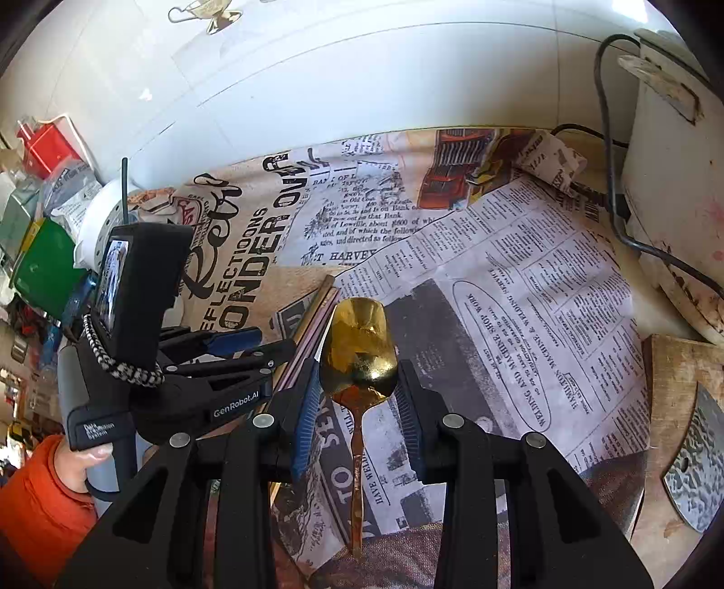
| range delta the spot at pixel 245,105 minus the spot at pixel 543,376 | 124 millimeters |
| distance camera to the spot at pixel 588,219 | 200 millimeters |
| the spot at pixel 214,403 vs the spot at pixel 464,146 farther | the spot at pixel 464,146 |
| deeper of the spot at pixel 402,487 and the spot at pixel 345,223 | the spot at pixel 345,223 |
